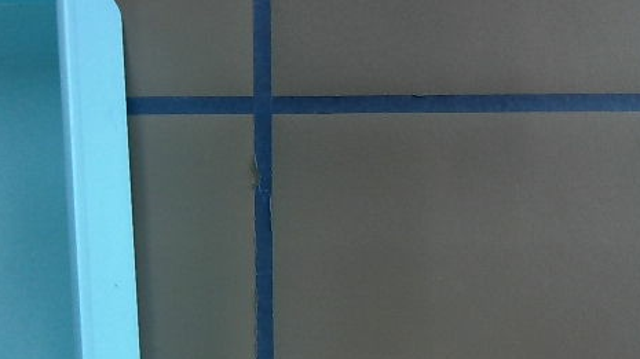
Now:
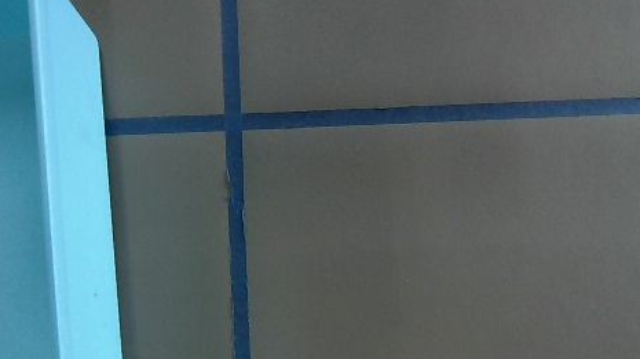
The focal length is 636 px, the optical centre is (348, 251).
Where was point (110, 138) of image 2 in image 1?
[131, 118]
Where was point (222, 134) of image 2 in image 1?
[250, 117]
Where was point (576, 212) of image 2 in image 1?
[619, 212]
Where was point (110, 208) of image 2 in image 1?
[130, 192]
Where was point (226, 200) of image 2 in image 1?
[252, 187]
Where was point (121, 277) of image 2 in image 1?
[140, 265]
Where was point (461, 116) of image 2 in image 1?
[504, 106]
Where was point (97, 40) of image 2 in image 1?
[120, 12]
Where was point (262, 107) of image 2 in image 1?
[293, 90]
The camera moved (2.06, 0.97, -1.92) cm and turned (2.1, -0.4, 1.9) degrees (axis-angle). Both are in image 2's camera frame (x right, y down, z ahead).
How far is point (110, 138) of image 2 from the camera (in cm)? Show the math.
In image 1: (131, 118)
Lens distortion: small
Without the rotation = (131, 118) rotated by (-2.1, 0.4, -1.9) degrees = (134, 150)
Shift in x = 134 - 110 = 24 px
Pixels from centre = 134 - 348 = -214 px
Depth = (focal length · move right - pixels from centre · move ahead) / shift = (636 · 2.06 - (-214) · (-1.92)) / 24 = (1310.16 - 410.88) / 24 = 899.28 / 24 = 37.5 cm
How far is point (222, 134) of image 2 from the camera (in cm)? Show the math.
In image 1: (250, 117)
Lens distortion: small
Without the rotation = (250, 117) rotated by (-2.1, 0.4, -1.9) degrees = (251, 145)
Shift in x = 251 - 222 = 29 px
Pixels from centre = 251 - 348 = -97 px
Depth = (focal length · move right - pixels from centre · move ahead) / shift = (636 · 2.06 - (-97) · (-1.92)) / 29 = (1310.16 - 186.24) / 29 = 1123.92 / 29 = 38.8 cm
